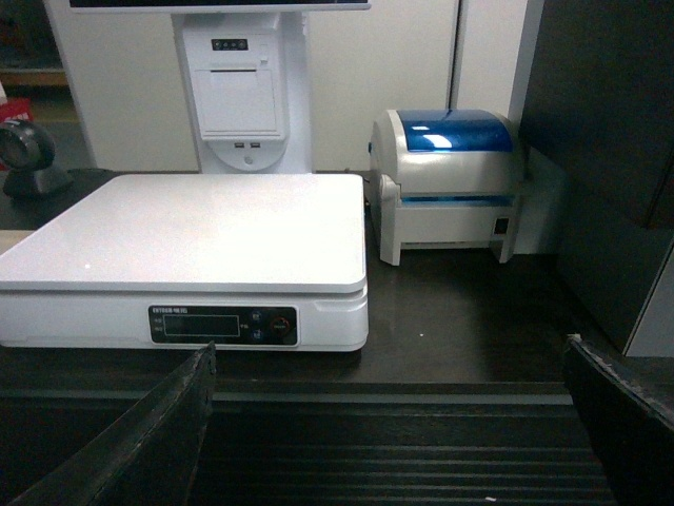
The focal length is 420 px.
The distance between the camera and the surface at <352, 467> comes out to 42.6 centimetres.
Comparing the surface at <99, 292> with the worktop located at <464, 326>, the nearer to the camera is the surface at <99, 292>.
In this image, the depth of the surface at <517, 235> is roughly 55.4 centimetres.
